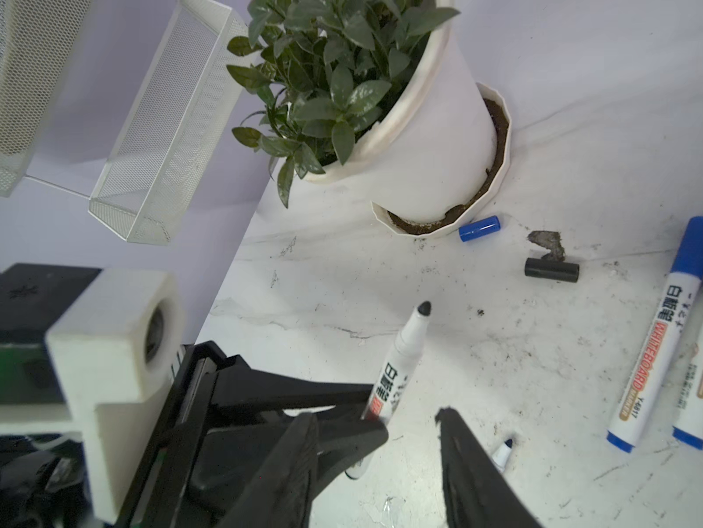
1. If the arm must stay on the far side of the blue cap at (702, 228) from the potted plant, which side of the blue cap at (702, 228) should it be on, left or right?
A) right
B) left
A) right
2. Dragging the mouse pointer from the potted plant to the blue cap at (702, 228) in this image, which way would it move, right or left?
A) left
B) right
B) right
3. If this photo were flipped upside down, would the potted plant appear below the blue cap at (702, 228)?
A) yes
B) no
A) yes
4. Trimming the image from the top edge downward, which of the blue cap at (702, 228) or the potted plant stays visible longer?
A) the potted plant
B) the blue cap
B) the blue cap
